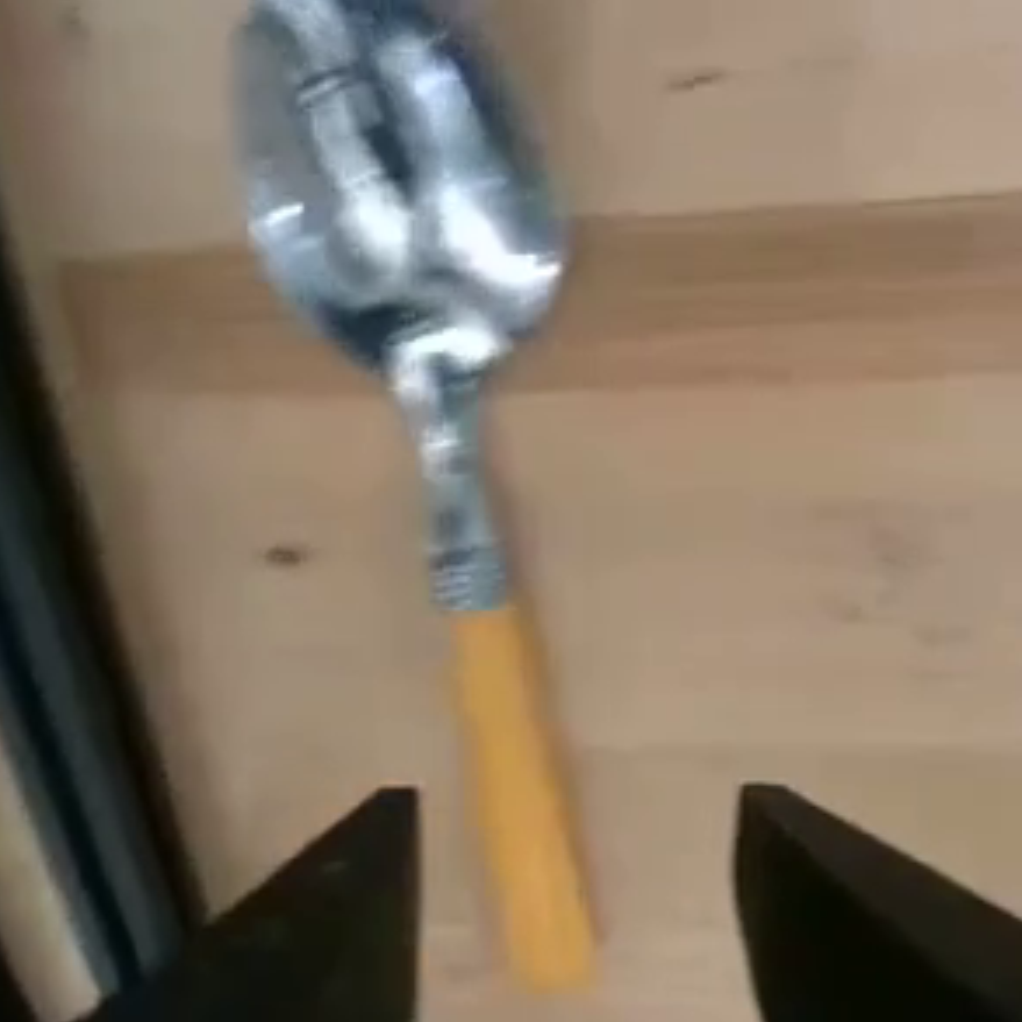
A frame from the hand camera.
Reading the image line by line, starting at the top like a page of text, which of the orange handle at pixel (497, 671) or the spoon at pixel (406, 228) comes later?
the orange handle
Sorting by position in the frame with the lowest in the image listed first, which of the orange handle at pixel (497, 671) or the spoon at pixel (406, 228) comes first?
the orange handle
